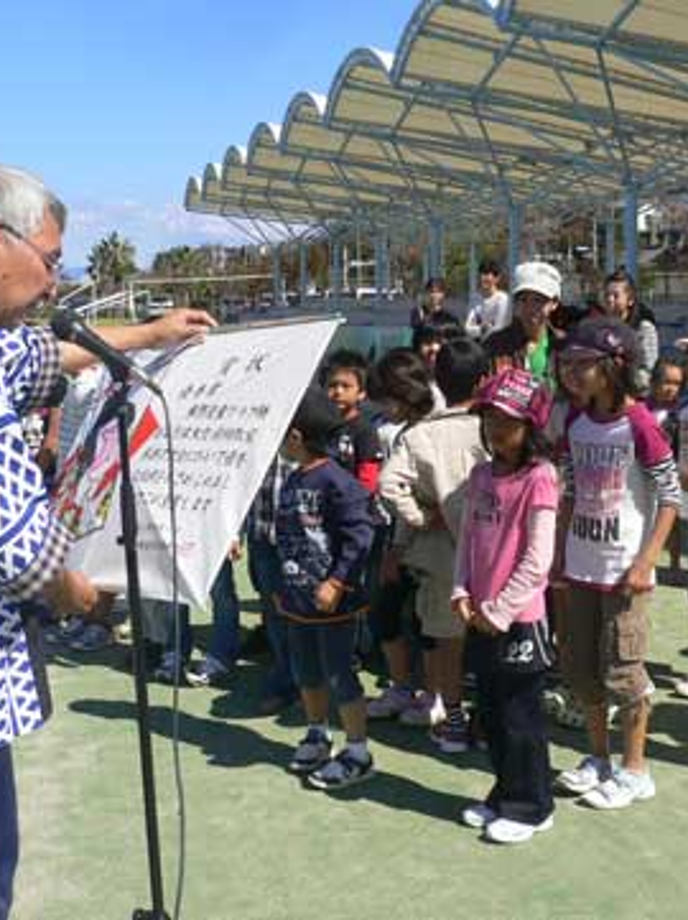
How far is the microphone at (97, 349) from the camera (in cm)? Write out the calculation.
Edges: (51, 316), (130, 375)
True size parallel to the image plane ≈ 22.0 cm
Size in the image = √((130 - 51)² + (375 - 316)²) = 99 px
Focal length ≈ 1140 px
Distance = focal length · true size / size in the image = 1140 · 22.0 / 99 = 253.3 cm
